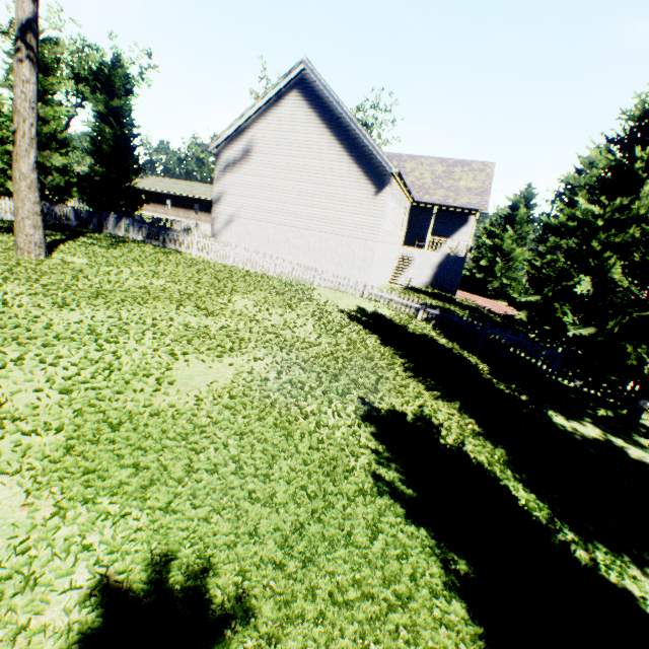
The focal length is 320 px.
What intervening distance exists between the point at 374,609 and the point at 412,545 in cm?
97

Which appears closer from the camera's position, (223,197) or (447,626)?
(447,626)

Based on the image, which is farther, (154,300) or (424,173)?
(424,173)

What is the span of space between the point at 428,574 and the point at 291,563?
159 cm

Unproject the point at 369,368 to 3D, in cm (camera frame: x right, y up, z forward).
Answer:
(115, -112, 827)

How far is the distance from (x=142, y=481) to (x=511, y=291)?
68.2 ft

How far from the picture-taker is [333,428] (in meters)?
5.49

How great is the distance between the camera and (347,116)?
1545 cm

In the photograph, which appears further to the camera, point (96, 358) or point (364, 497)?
point (96, 358)

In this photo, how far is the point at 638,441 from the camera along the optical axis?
29.4 feet

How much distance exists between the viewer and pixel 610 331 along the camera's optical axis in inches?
339

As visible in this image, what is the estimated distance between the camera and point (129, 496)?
338cm

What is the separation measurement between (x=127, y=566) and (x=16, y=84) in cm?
1408

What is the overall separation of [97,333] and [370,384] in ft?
19.2

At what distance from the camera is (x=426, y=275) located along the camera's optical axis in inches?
1010

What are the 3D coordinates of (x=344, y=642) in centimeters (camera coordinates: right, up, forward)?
(17, -270, 275)

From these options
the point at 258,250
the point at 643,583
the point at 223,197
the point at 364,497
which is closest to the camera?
the point at 364,497

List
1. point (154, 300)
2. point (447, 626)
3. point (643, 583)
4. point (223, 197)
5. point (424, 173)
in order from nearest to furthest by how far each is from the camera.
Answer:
point (447, 626)
point (643, 583)
point (154, 300)
point (223, 197)
point (424, 173)

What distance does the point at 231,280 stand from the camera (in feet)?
44.9

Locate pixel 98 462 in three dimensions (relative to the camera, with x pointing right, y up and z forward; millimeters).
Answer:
(-2537, -1556, 3648)

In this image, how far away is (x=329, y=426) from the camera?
5500 mm

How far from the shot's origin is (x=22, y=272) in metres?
9.29

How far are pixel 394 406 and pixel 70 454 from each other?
212 inches
